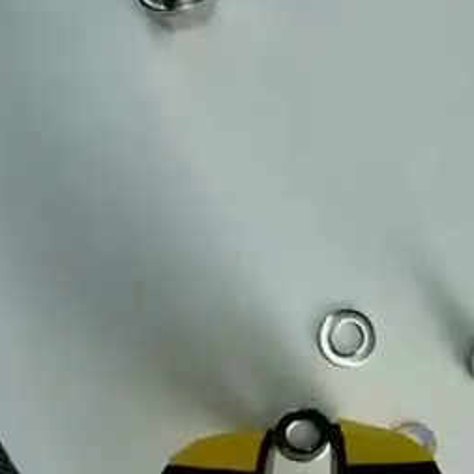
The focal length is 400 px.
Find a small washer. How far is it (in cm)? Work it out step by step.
Pixel: (345, 317)
Endpoints: (347, 310), (347, 366)
Apparent size = 366 - 310 = 56 px
Real size ≈ 1.9 cm
Depth = focal length × real size / apparent size = 400 × 1.9 / 56 = 13.6 cm
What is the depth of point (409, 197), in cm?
14.4
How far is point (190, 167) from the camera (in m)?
0.142
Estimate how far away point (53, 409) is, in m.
0.119
